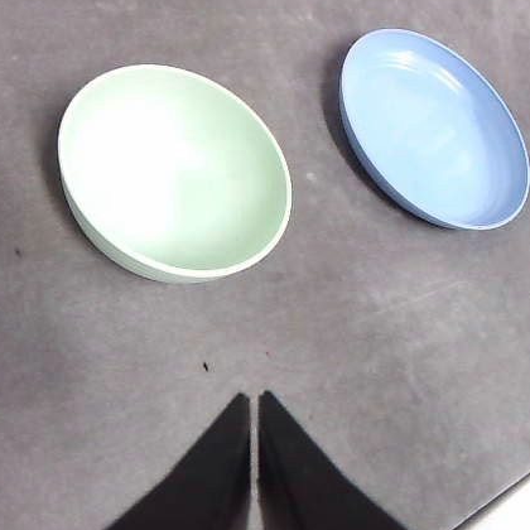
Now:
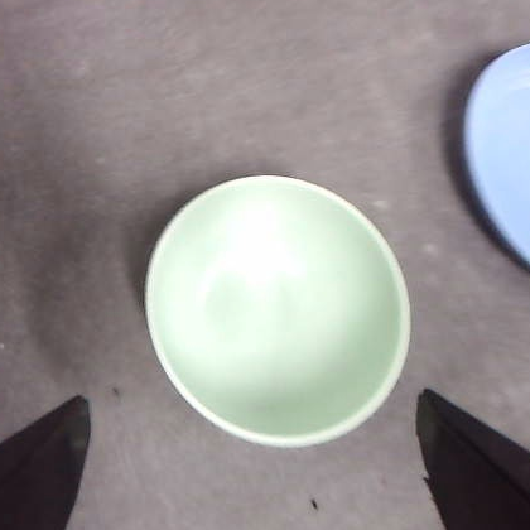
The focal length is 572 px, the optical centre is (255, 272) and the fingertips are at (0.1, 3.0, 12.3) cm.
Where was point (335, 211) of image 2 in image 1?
[231, 109]
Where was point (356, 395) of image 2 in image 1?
[242, 253]
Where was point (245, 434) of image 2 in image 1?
[138, 258]
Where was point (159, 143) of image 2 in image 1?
[71, 53]
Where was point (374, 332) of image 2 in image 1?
[260, 209]
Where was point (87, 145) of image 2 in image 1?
[2, 44]
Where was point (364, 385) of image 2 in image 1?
[249, 248]
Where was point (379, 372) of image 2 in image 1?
[264, 238]
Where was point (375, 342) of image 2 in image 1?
[261, 217]
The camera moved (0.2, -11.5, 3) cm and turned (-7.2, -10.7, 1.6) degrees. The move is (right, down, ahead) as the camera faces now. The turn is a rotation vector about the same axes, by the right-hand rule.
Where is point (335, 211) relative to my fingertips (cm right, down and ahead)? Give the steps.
Same point in image 1: (231, 109)
Lens distortion: small
Corrected for the turn = (231, 109) rotated by (7.2, 10.7, -1.6) degrees = (334, 25)
Disparity in y = 25 - 211 = -186 px
Pixels from centre = 25 - 272 = -247 px
Depth = (focal length · move down - pixels from centre · move ahead) / disparity = (572 · (-11.5) - (-247) · 3) / (-186) = (-6578 - (-741)) / (-186) = -5837 / (-186) = 31.4 cm
Right of the camera = (x - centre x) · depth / focal length = (335 - 255) · 31.4 / 572 = 4.4 cm
Down from the camera = (y - centre y) · depth / focal length = (211 - 272) · 31.4 / 572 = -3.3 cm
From the fingertips = (right, down, depth) - fingertips = (4.4, -3.3, 31.4) - (0.1, 3.0, 12.3) = (4.3, -6.3, 19.1) cm
Between the fingers? no
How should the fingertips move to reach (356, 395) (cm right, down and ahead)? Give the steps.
Same point in image 1: (242, 253)
Lens distortion: small
Corrected for the turn = (242, 253) rotated by (7.2, 10.7, -1.6) degrees = (349, 178)
Disparity in y = 178 - 395 = -217 px
Pixels from centre = 178 - 272 = -94 px
Depth = (focal length · move down - pixels from centre · move ahead) / disparity = (572 · (-11.5) - (-94) · 3) / (-217) = (-6578 - (-282)) / (-217) = -6296 / (-217) = 29.0 cm
Right of the camera = (x - centre x) · depth / focal length = (356 - 255) · 29.0 / 572 = 5.1 cm
Down from the camera = (y - centre y) · depth / focal length = (395 - 272) · 29.0 / 572 = 6.2 cm
From the fingertips = (right, down, depth) - fingertips = (5.1, 6.2, 29.0) - (0.1, 3.0, 12.3) = (5.0, 3.2, 16.7) cm
Between the fingers? no
